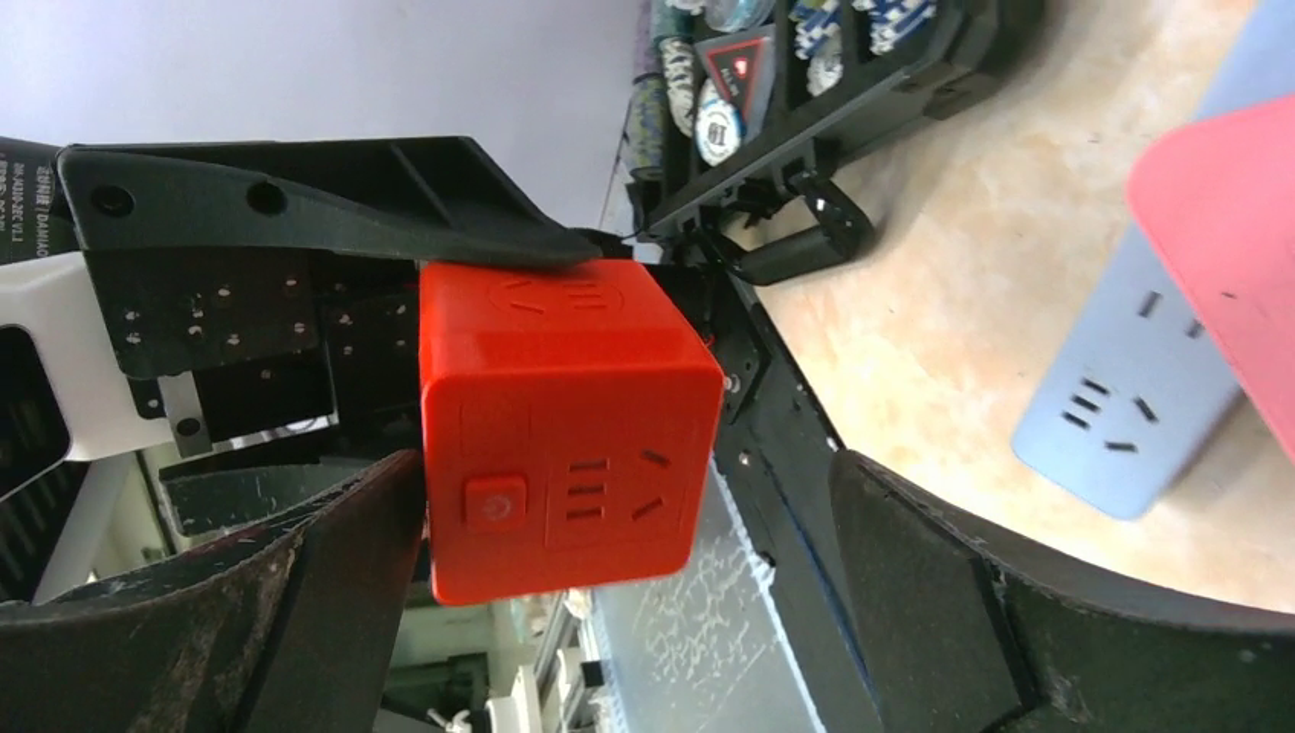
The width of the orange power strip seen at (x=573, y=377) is 57mm.
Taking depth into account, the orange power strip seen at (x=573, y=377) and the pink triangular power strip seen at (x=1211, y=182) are 152mm apart.
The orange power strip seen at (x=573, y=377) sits 122mm from the camera.
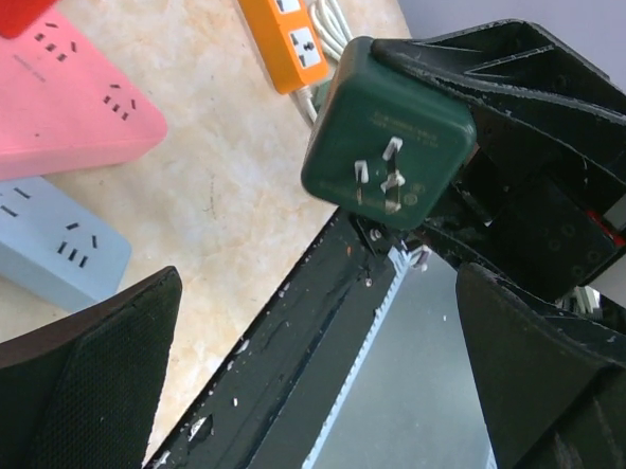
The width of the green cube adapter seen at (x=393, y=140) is 57mm.
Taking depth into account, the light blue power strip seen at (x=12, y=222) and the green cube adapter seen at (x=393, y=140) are 176mm apart.
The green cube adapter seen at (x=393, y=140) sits 171mm from the camera.
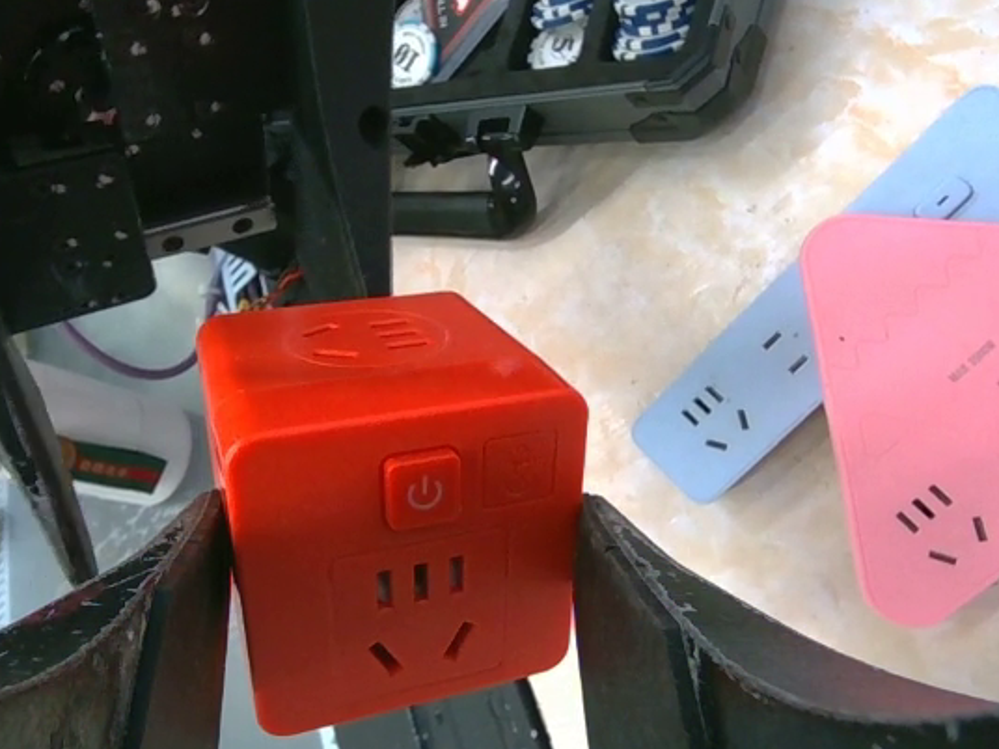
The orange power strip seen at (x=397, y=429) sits 121mm from the camera.
